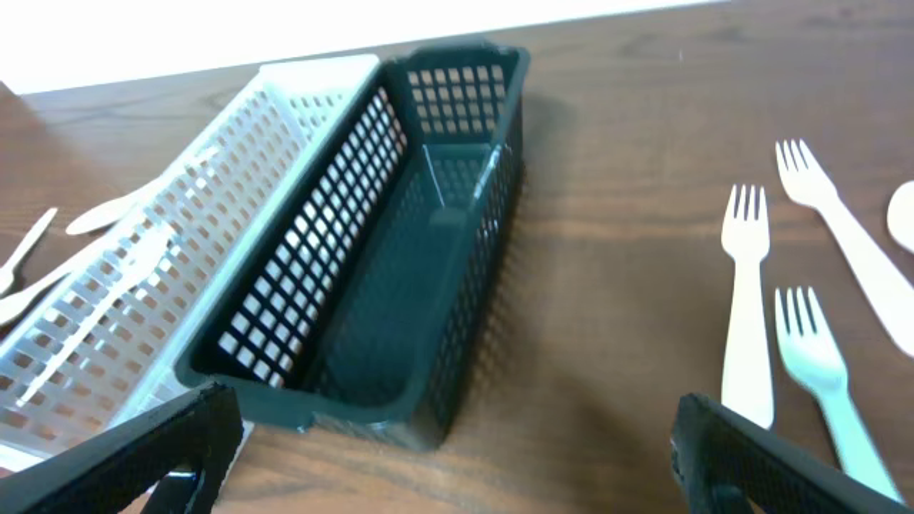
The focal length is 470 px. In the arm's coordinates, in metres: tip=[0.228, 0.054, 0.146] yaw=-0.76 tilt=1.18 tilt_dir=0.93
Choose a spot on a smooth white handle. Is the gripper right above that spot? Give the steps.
Smooth white handle: at (747, 397)
Where the gripper would land: below the picture
Gap right in the picture ≈ 0.108 m
Gap up in the picture ≈ 0.066 m
Picture right, in the arm's axes = (cos(yaw), sin(yaw)) = (cos(-0.76), sin(-0.76)) = (0.725, -0.689)
Picture up, in the arm's axes = (-sin(yaw), cos(yaw)) = (0.689, 0.725)
Move = gap right × picture right + gap up × picture up = 0.108 × (0.725, -0.689) + 0.066 × (0.689, 0.725) = (0.124, -0.027) m
New position = tip + move = (0.228, 0.054) + (0.124, -0.027) = (0.352, 0.027) m
Length of the move = √(0.124² + (-0.027)²) = 0.127 m
Lined up (within 0.02 m)? 0.127 ≥ 0.02, so no
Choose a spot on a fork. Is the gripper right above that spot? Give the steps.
Fork: at (810, 354)
Where the gripper would land: below the picture
Gap right in the picture ≈ 0.146 m
Gap up in the picture ≈ 0.085 m
Picture right, in the arm's axes = (cos(yaw), sin(yaw)) = (cos(-0.76), sin(-0.76)) = (0.725, -0.689)
Picture up, in the arm's axes = (-sin(yaw), cos(yaw)) = (0.689, 0.725)
Move = gap right × picture right + gap up × picture up = 0.146 × (0.725, -0.689) + 0.085 × (0.689, 0.725) = (0.164, -0.039) m
New position = tip + move = (0.228, 0.054) + (0.164, -0.039) = (0.392, 0.015) m
Length of the move = √(0.164² + (-0.039)²) = 0.169 m
Lined up (within 0.02 m)? 0.169 ≥ 0.02, so no
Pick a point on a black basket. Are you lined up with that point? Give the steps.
Black basket: at (332, 330)
Where the gripper would land: below the picture
Gap right in the picture ≈ -0.129 m
Gap up in the picture ≈ 0.136 m
Picture right, in the arm's axes = (cos(yaw), sin(yaw)) = (cos(-0.76), sin(-0.76)) = (0.725, -0.689)
Picture up, in the arm's axes = (-sin(yaw), cos(yaw)) = (0.689, 0.725)
Move = gap right × picture right + gap up × picture up = -0.129 × (0.725, -0.689) + 0.136 × (0.689, 0.725) = (0.000, 0.187) m
New position = tip + move = (0.228, 0.054) + (0.000, 0.187) = (0.228, 0.241) m
Length of the move = √(0.000² + 0.187²) = 0.187 m
Lined up (within 0.02 m)? 0.187 ≥ 0.02, so no
